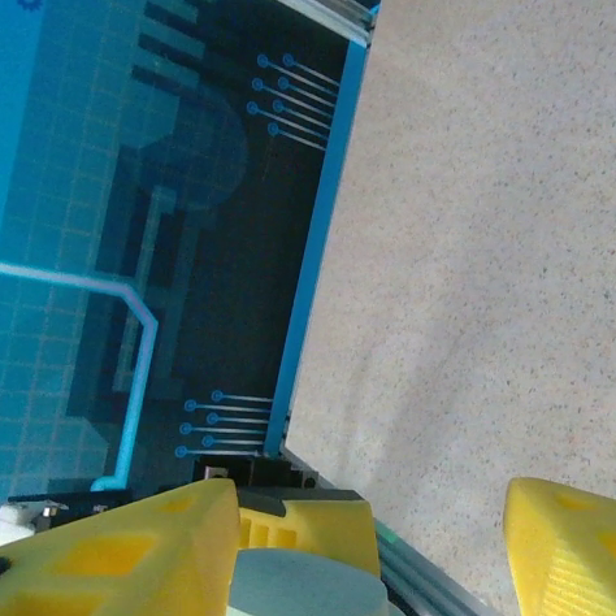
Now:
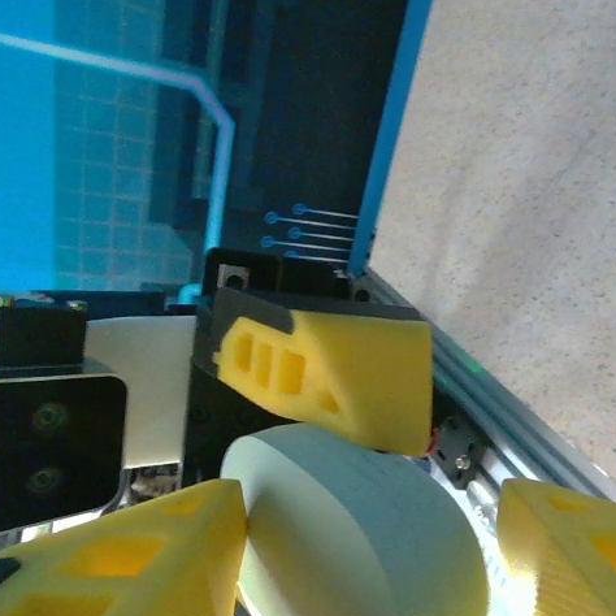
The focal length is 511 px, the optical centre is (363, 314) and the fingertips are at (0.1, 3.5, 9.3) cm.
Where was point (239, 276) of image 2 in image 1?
[221, 475]
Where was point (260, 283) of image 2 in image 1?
[239, 480]
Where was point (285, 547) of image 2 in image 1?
out of view
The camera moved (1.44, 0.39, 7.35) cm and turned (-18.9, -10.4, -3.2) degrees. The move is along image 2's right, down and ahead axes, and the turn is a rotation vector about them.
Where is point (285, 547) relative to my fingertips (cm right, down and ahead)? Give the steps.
Same point in image 1: out of view, so can't triangulate
Depth by eye ~ 8.4 cm
Right of the camera = (x - centre x) * depth / focal length = (285 - 363) * 8.4 / 511 = -1.3 cm
Down from the camera = (y - centre y) * depth / focal length = (547 - 314) * 8.4 / 511 = 3.8 cm
Offset = (right, down, depth) - fingertips = (-1.3, 3.8, 8.4) - (0.1, 3.5, 9.3) = (-1.4, 0.3, -0.9) cm
Between the fingers? yes
